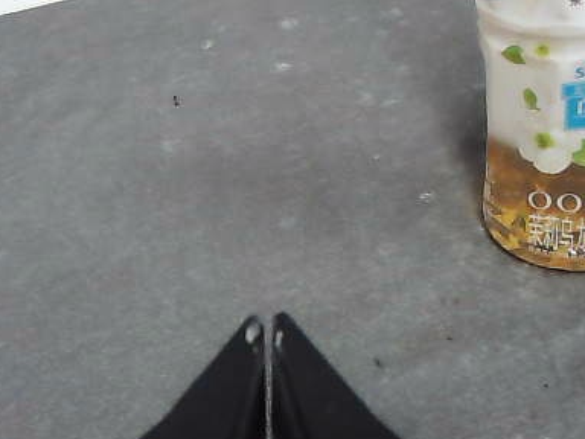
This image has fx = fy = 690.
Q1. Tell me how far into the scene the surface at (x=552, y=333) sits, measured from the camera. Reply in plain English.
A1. Approximately 25.6 centimetres.

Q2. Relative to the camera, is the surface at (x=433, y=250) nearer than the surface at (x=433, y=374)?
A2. no

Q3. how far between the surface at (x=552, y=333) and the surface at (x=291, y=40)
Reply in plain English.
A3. 30.7 centimetres

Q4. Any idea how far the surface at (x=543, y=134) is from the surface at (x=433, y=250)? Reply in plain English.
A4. Just about 8.0 centimetres.

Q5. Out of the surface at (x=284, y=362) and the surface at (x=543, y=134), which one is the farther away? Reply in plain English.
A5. The surface at (x=543, y=134), by depth.

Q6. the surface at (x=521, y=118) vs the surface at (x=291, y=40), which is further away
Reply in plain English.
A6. The surface at (x=291, y=40) is further away.

